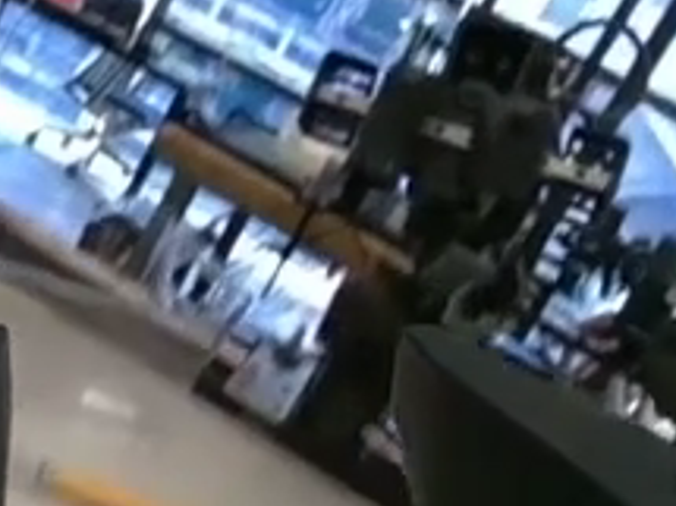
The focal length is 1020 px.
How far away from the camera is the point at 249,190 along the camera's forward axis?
203.2cm

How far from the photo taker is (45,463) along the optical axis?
54.4 centimetres

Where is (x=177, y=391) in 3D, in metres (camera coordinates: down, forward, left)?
(0.102, 0.752, 0.120)

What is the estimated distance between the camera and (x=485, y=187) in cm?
58.5

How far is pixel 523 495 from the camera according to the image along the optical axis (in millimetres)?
85

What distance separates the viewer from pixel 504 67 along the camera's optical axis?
25.27 inches

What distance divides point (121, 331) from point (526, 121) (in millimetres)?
360

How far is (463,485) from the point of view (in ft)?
0.311

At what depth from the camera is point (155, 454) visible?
2.093ft

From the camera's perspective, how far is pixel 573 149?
0.610m

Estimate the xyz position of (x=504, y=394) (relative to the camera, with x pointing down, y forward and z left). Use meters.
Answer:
(0.012, 0.092, -0.013)

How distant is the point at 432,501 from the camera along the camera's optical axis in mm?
101

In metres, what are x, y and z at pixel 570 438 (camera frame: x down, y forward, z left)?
(0.014, 0.084, -0.017)
